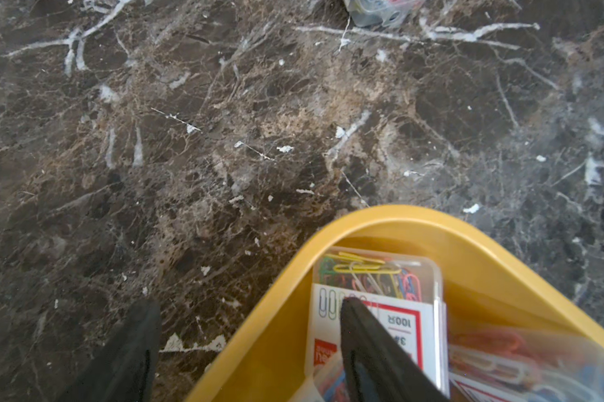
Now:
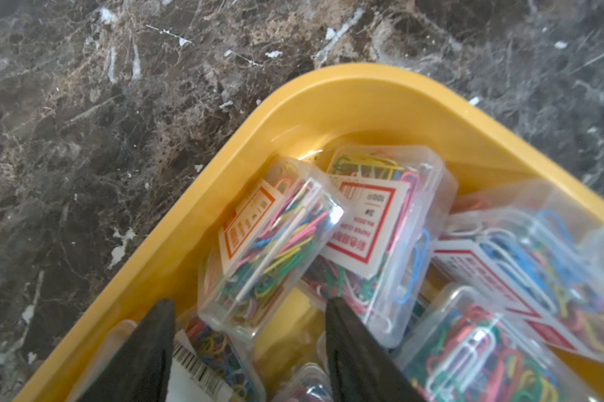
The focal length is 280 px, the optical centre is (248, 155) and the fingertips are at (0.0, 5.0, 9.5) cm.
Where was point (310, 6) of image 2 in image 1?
[319, 103]
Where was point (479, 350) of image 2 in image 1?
out of view
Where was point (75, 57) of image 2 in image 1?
[66, 136]
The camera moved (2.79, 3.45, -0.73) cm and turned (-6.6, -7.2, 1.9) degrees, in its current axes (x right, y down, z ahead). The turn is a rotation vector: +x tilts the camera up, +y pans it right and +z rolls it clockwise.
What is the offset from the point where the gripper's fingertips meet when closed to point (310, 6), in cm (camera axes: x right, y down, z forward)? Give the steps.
In image 1: (319, 103)
Lens distortion: small, but non-square pixels can throw off triangulation
Depth: about 17.6 cm
Right of the camera: about 3.9 cm
Down from the camera: about -8.9 cm
Offset = (right, down, depth) - fingertips = (3.9, -8.9, 17.6) - (0.0, 5.0, 9.5) = (3.9, -13.9, 8.1) cm
Would the fingertips close on that exact spot? no
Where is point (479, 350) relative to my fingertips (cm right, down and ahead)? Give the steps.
In image 1: out of view, so can't triangulate
Depth: about 9.5 cm
Right of the camera: about 7.9 cm
Down from the camera: about 6.2 cm
Offset = (right, down, depth) - fingertips = (7.9, 6.2, 9.5) - (0.0, 5.0, 9.5) = (7.9, 1.2, 0.0) cm
Would the fingertips close on that exact spot? no
